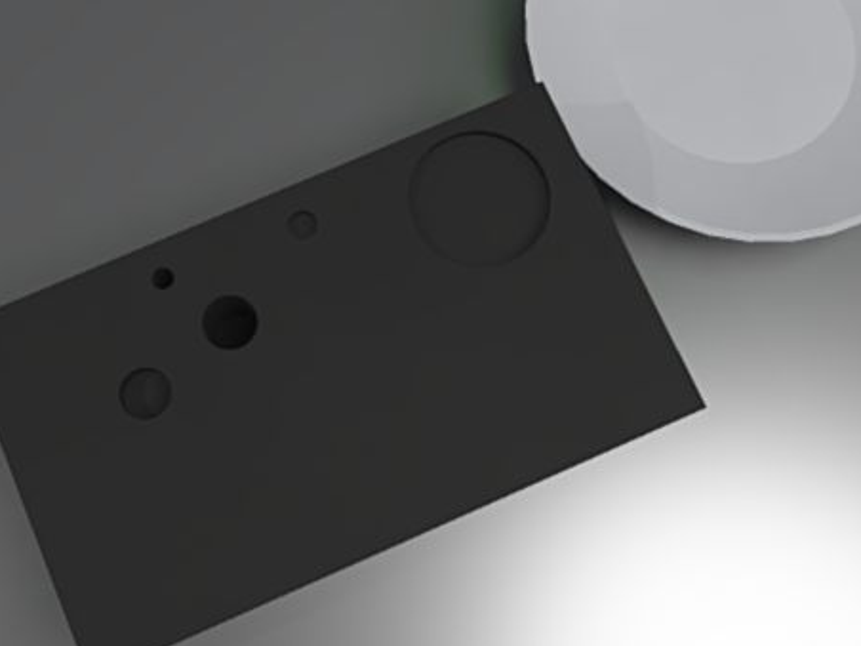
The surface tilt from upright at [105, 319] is 90 deg.
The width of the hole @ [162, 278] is 0.8 centimeters.
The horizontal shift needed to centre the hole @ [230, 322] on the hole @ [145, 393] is 3.6 centimeters.
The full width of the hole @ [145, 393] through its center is 1.7 centimeters.
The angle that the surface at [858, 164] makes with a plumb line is 58 deg.
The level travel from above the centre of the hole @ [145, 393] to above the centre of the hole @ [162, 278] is 3.8 centimeters.
